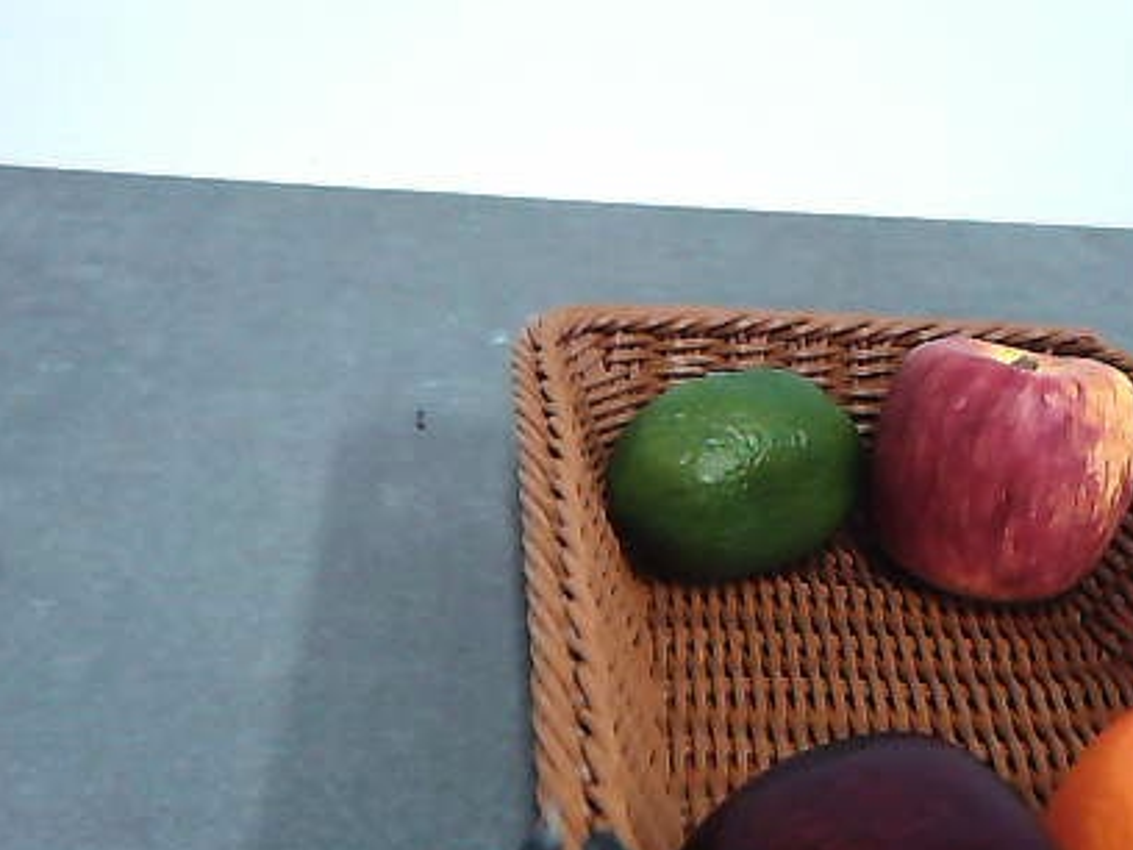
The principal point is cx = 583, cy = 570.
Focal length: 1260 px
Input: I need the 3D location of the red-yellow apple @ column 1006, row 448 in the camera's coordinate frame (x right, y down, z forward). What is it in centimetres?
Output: 11.0, -3.2, 32.8
